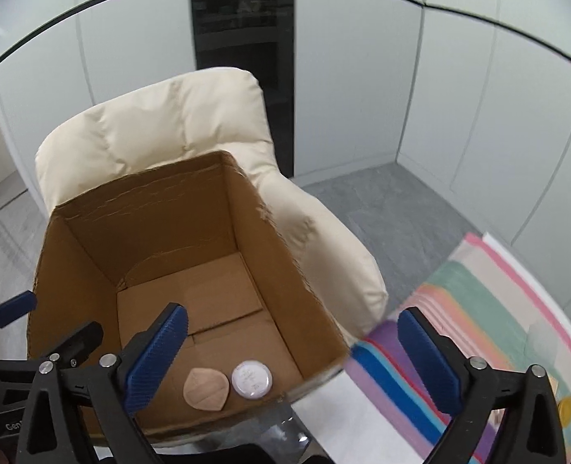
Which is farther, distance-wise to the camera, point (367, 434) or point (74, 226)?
point (74, 226)

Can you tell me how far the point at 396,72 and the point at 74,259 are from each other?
1.445 meters

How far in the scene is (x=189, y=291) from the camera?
16.30 inches

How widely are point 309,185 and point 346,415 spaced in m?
1.175

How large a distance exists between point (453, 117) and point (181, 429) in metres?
1.453

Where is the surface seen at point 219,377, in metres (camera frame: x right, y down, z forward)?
(-0.092, 0.200, 0.302)

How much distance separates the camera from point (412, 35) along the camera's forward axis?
2.908ft

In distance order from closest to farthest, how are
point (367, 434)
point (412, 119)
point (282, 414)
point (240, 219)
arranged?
point (367, 434) < point (240, 219) < point (282, 414) < point (412, 119)

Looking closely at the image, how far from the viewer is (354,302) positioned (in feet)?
1.103

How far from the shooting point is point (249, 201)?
28.1cm

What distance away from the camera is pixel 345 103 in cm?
105.9

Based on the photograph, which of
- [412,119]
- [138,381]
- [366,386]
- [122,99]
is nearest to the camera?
[138,381]

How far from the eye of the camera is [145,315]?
1.230 ft

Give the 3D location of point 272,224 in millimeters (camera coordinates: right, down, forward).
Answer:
(-11, -7, 231)

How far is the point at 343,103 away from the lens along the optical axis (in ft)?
3.465

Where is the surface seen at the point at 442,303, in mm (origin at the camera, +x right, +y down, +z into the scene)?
(256, 116, 347)

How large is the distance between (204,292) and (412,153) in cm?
143.1

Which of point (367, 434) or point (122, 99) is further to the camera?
point (122, 99)

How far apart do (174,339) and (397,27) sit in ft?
4.570

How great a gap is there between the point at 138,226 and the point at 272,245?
0.239m

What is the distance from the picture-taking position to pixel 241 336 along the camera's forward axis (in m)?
0.362

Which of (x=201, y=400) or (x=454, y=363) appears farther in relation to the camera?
(x=201, y=400)

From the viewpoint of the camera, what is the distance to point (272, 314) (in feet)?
1.207
